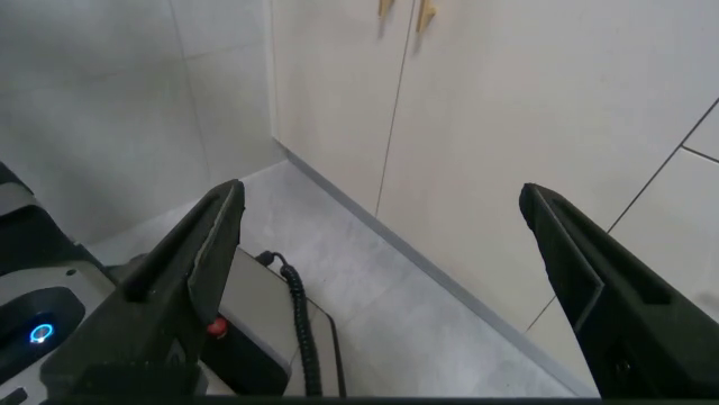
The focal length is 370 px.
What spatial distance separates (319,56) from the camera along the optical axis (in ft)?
2.591

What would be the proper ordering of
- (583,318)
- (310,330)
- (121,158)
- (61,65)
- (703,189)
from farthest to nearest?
(121,158) > (61,65) > (310,330) > (703,189) > (583,318)

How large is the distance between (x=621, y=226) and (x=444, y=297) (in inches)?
17.93

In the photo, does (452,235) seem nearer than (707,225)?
No

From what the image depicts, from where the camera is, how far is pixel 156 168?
3.001 feet

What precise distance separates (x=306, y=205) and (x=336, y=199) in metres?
0.090

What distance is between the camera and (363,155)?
831mm

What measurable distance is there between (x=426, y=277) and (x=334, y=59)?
55.0 centimetres

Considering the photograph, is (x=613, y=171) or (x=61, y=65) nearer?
(x=613, y=171)

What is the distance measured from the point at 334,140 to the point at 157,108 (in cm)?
41.4

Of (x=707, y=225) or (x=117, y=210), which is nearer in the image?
(x=707, y=225)

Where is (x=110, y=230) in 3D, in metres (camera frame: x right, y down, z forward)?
(-0.643, 0.062, 0.928)

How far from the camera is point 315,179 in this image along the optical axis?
1110mm

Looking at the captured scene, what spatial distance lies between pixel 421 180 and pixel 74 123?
723mm

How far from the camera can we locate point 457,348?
2.553 feet

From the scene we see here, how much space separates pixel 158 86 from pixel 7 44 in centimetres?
24.8

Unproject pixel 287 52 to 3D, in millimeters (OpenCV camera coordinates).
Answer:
(-176, -370, 872)

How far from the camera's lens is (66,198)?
0.815 meters

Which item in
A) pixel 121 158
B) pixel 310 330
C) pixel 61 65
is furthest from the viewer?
pixel 121 158

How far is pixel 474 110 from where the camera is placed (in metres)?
0.564

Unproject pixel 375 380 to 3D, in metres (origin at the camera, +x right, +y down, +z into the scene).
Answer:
(0.032, 0.349, 0.725)

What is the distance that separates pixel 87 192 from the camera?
836 millimetres

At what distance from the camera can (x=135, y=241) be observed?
947 millimetres
